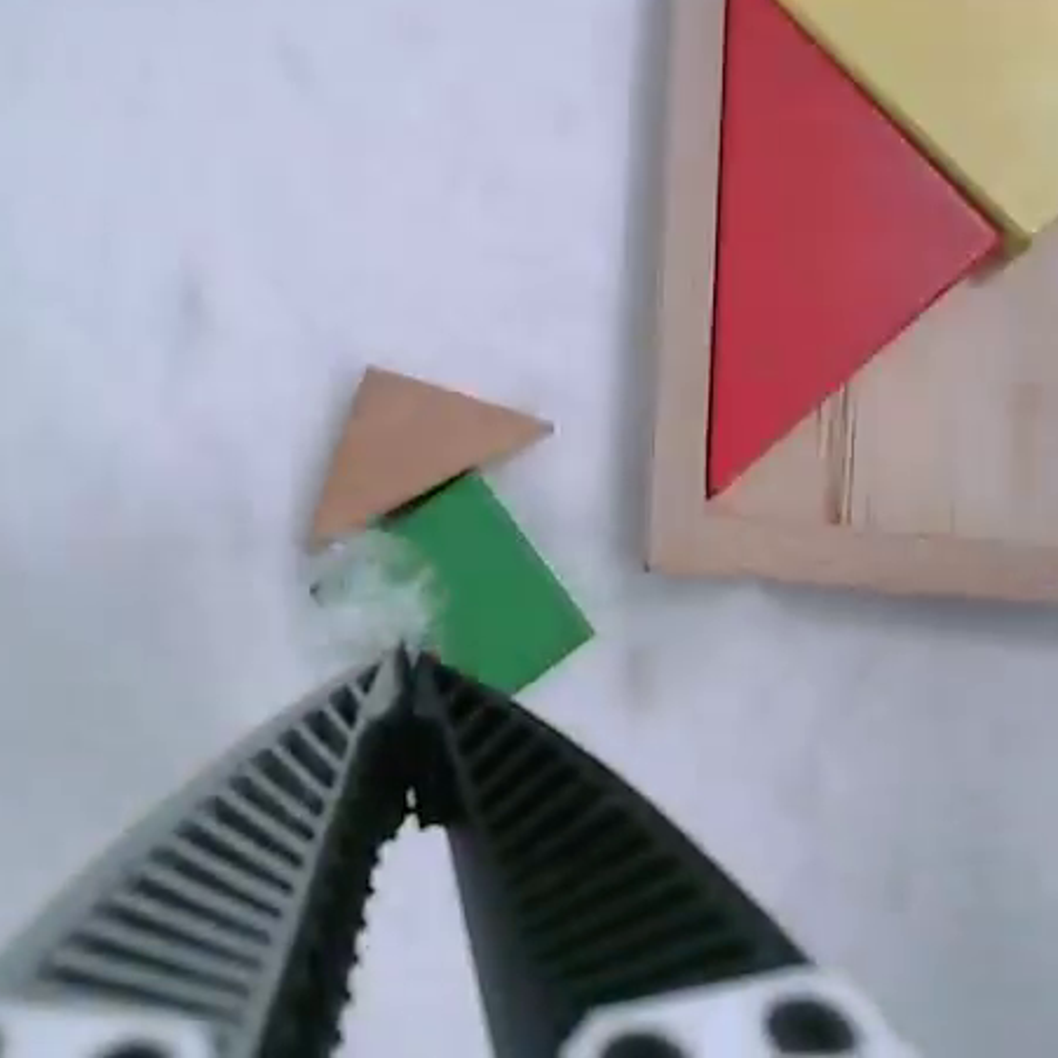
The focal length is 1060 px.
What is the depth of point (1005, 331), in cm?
18.3
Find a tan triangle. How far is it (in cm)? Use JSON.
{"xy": [414, 439], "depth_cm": 17.9}
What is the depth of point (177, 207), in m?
0.195
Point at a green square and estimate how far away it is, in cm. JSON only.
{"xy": [484, 582], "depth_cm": 17.4}
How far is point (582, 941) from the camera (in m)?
0.087
